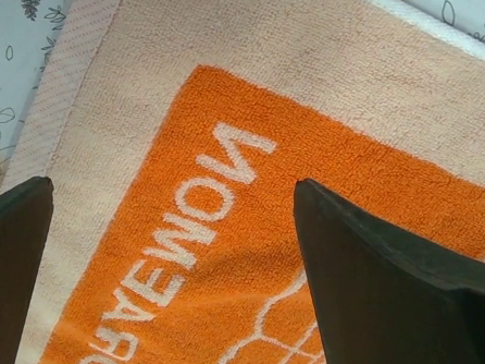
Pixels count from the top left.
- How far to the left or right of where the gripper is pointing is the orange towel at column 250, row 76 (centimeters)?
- right by 3.1 centimeters
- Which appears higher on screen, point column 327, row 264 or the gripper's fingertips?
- the gripper's fingertips
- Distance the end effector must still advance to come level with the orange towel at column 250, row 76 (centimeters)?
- 5.6 centimeters
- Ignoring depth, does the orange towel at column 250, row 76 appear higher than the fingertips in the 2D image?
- yes
